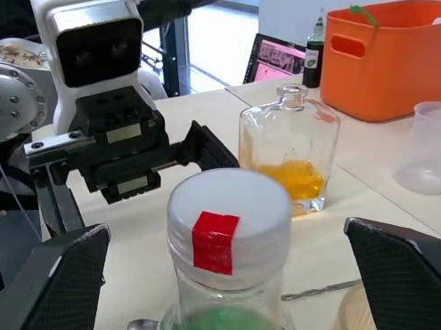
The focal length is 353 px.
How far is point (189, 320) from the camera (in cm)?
12.9
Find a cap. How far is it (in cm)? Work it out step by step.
Position in the image: (230, 224)
Endpoints: (168, 229), (289, 229)
Span in the image = 289 - 168 = 121 px
Physical span ~ 3.4 cm
Depth = focal length * physical span / span in the image = 353 * 3.4 / 121 = 9.9 cm
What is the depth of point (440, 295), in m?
0.064
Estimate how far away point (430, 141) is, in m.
0.397
